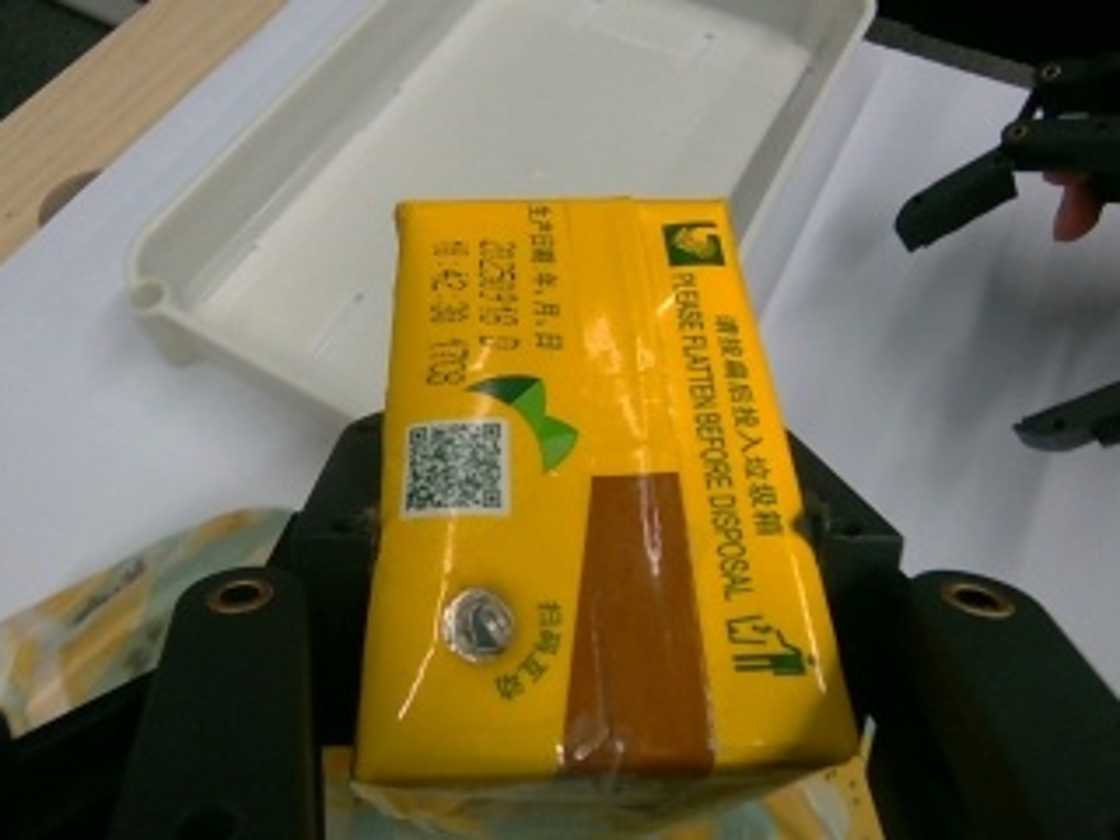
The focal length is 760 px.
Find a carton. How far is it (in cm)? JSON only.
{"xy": [593, 509], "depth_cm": 7.4}
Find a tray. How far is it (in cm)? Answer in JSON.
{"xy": [278, 316], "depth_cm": 31.8}
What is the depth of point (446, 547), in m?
0.072
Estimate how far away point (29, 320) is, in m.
0.319
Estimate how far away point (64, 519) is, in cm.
27.7
